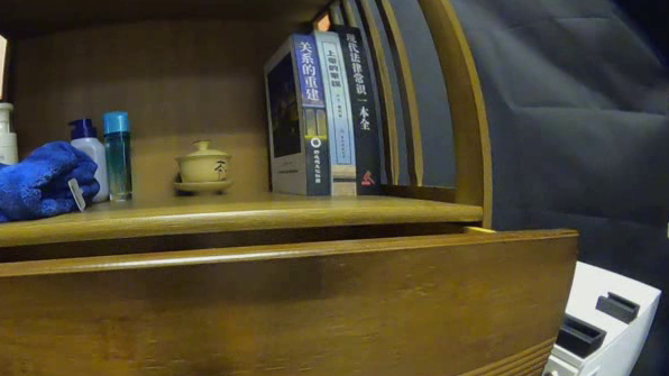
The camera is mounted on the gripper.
(1) How far is the small lidded cup near 204,166 to the surface at 346,72?
Solution: approx. 25 centimeters
(2) Range to the countertop near 182,219?
Solution: approx. 22 centimeters
(3) Determine the distance from the wooden drawer near 92,333 to the countertop near 182,219.
Solution: approx. 13 centimeters
(4) Work out whether the surface at 92,75 or the wooden drawer near 92,333 is the more distant one.
Solution: the surface at 92,75
(5) i need the depth for the surface at 429,374
Solution: approx. 18 centimeters
(6) Please tell me the depth of the surface at 265,373 as seen from the camera.
Solution: approx. 13 centimeters
(7) What distance is there between the surface at 231,209 and the surface at 265,373?
Solution: approx. 16 centimeters
(8) Camera-to-surface at 245,262 range?
Solution: approx. 13 centimeters
